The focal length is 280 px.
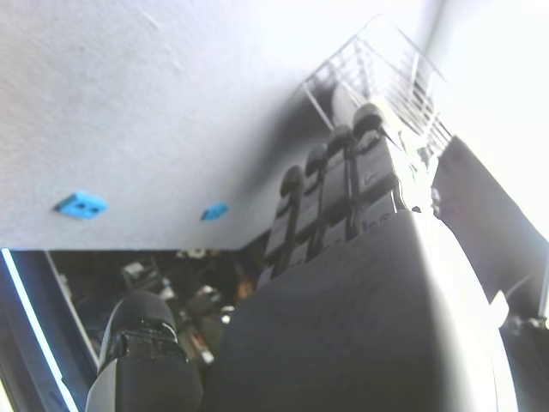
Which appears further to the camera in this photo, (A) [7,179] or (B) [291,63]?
(B) [291,63]

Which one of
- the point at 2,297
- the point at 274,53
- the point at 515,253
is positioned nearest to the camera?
the point at 274,53

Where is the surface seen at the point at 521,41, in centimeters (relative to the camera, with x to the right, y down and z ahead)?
(29.7, -23.3, 36.0)

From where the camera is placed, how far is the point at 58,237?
1.065ft

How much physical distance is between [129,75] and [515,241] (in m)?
0.72

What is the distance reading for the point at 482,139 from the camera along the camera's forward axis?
0.52m

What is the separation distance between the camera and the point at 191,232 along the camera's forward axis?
21.68 inches

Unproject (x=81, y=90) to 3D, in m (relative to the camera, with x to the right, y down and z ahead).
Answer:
(-0.154, -0.094, 0.203)

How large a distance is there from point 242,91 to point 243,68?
3.0 cm

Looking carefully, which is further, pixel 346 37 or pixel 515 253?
pixel 515 253

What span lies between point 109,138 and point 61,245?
177mm

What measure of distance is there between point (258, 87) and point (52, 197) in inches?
9.35

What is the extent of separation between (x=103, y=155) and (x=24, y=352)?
38.2 cm

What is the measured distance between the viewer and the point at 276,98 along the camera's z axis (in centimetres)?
35.6

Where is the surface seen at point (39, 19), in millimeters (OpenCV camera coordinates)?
(-143, -113, 153)

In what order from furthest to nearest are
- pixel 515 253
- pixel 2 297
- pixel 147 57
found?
1. pixel 515 253
2. pixel 2 297
3. pixel 147 57

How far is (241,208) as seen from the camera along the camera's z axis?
602mm

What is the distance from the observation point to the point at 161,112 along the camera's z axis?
0.872 ft

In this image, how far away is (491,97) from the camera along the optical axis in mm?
450

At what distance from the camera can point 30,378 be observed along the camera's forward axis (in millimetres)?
408

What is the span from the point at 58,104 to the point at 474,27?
50.0 cm

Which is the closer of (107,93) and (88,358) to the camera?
(107,93)

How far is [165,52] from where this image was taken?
218mm
